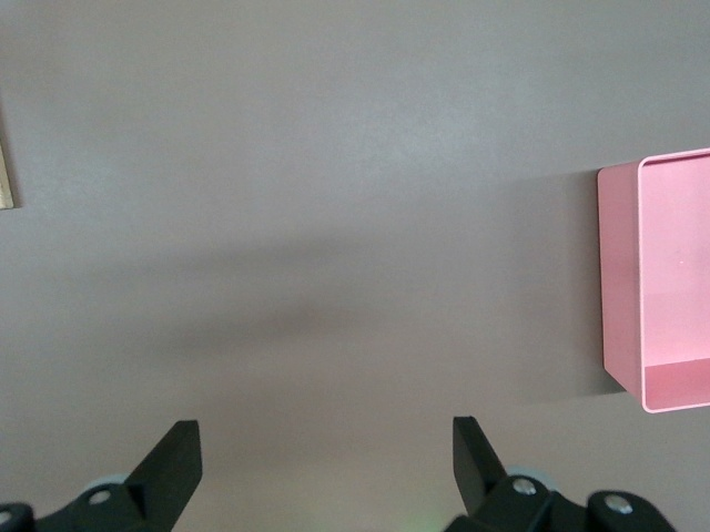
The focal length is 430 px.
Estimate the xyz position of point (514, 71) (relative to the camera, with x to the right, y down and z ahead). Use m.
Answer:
(0.209, -0.262, 0.568)

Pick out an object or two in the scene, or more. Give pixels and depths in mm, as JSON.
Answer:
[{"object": "bin", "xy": [653, 276], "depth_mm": 612}]

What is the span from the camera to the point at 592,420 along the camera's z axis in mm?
660

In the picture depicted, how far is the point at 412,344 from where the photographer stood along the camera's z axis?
0.634m

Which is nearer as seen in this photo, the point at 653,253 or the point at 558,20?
the point at 558,20

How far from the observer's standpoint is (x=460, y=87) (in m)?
0.571

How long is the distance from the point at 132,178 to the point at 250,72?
21.7cm

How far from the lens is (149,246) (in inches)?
23.73

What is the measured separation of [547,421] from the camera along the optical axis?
659 millimetres

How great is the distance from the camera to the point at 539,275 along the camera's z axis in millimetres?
618

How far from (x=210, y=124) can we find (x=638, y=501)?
0.599 metres

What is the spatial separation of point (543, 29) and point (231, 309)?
22.47 inches

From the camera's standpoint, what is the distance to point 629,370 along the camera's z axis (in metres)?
0.575

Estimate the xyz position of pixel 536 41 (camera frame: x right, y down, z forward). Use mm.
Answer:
(236, -299, 562)

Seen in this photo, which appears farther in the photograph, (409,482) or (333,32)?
(409,482)

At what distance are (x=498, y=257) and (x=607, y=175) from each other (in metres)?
0.176

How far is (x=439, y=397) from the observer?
649mm

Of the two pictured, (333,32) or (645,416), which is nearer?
(333,32)
